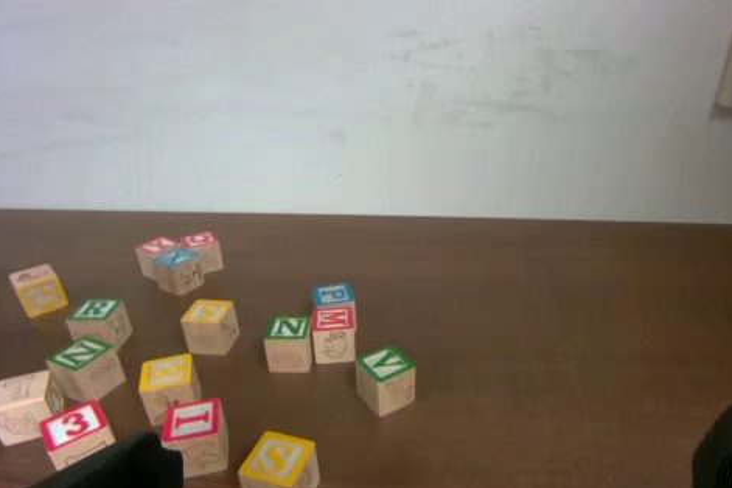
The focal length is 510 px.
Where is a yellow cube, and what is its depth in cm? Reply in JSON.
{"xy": [38, 286], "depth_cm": 42.1}
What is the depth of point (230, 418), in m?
0.329
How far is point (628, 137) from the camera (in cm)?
57.7
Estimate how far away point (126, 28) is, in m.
0.526
